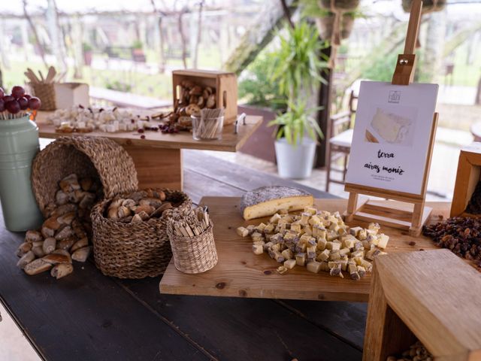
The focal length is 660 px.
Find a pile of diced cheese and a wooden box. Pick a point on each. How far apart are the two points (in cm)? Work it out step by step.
Pile of diced cheese: pixel (318, 243), depth: about 155.5 cm
Wooden box: pixel (213, 81), depth: about 224.2 cm
Gap in the image plane: about 55.8 cm
Depth gap = 224.2 - 155.5 = 68.7 cm
Straight-line distance = sqrt(gap in the image plane^2 + depth gap^2) = sqrt(55.8^2 + 68.7^2) = 88.5 cm
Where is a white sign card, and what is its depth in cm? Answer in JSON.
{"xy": [392, 135], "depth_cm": 165.6}
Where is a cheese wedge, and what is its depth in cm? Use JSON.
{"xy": [273, 201], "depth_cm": 178.4}
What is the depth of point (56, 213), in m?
1.820
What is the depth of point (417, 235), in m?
1.685
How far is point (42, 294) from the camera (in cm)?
158.8
